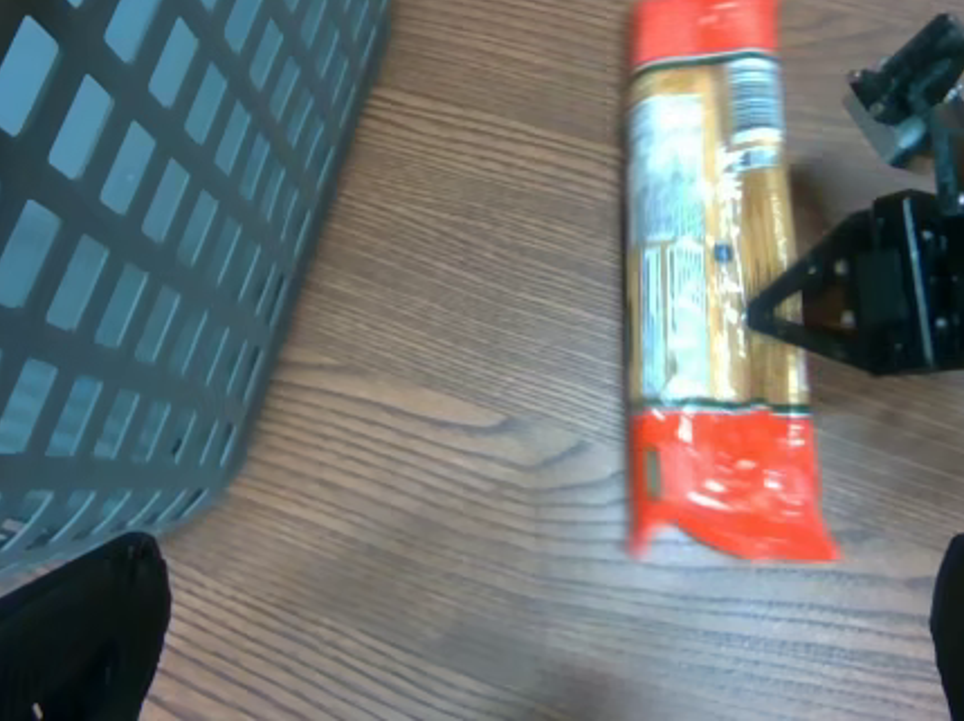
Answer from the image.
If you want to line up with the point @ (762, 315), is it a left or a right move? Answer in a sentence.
The lateral correction needed for the point @ (762, 315) is to the right.

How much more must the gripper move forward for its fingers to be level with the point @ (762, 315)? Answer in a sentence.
Moving straight along its axis, the tool tip reaches the level of the point @ (762, 315) after 22.7 centimeters.

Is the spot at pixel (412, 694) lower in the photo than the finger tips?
Yes.

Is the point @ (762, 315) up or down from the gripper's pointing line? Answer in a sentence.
In the end effector's frame, pointing straight at the point @ (762, 315) requires the gripper to move down.

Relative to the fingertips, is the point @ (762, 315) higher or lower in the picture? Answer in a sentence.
In the picture, the point @ (762, 315) appears higher than the fingertips.

